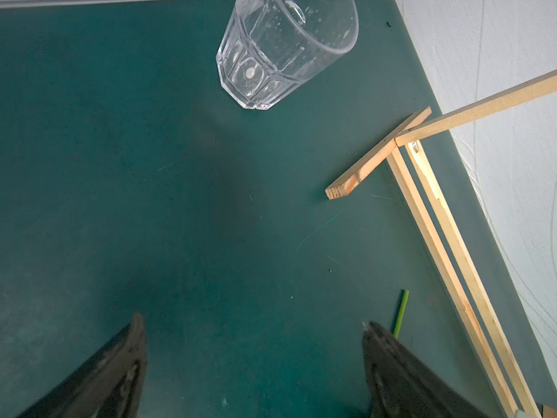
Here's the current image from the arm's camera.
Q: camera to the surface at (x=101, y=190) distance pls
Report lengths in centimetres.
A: 13.9 centimetres
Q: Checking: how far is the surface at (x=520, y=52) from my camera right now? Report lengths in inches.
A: 15.5 inches
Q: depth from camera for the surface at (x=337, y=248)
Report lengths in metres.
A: 0.251 metres
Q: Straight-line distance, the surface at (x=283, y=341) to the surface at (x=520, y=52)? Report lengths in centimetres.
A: 53.2 centimetres
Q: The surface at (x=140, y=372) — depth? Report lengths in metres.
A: 0.089 metres
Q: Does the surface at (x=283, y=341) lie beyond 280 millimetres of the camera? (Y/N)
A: N
